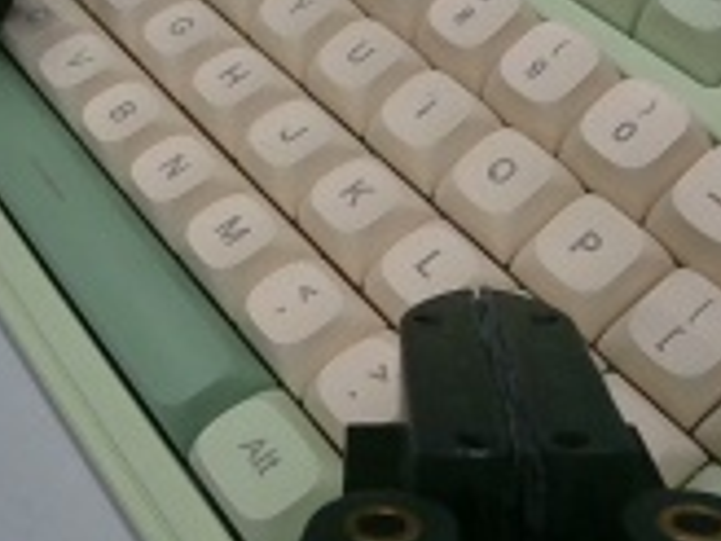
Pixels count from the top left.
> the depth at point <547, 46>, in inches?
Roughly 6.2 in
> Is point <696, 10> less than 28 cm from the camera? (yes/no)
Yes
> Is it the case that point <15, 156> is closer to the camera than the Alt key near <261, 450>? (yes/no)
No
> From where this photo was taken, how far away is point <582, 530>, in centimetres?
Roughly 7.2 cm
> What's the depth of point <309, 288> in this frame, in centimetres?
Roughly 14.7 cm
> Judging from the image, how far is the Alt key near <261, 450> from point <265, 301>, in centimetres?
Roughly 2.4 cm
